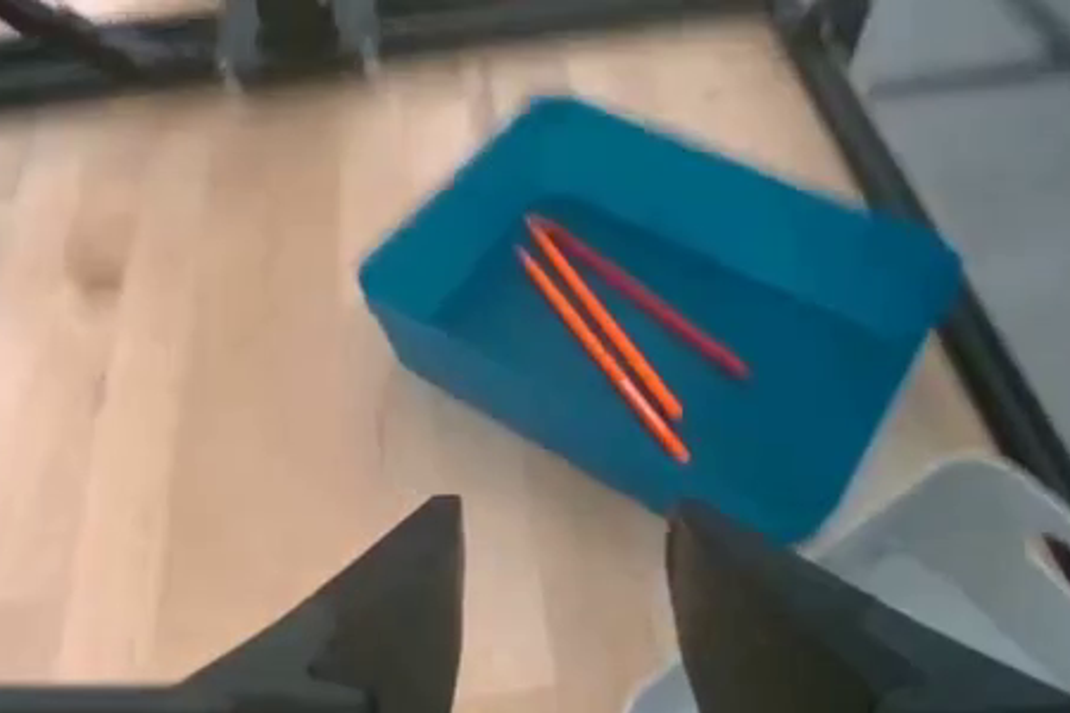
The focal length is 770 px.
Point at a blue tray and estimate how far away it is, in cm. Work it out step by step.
Location: (812, 281)
Edge pixels: (453, 178), (879, 420)
Apparent span = √((879 - 453)² + (420 - 178)²) = 490 px
Real span ≈ 26.4 cm
Distance from the camera = focal length · real span / apparent span = 770 · 26.4 / 490 = 41.5 cm
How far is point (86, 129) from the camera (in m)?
0.581
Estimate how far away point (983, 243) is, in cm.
152.4
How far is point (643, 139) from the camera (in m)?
0.436
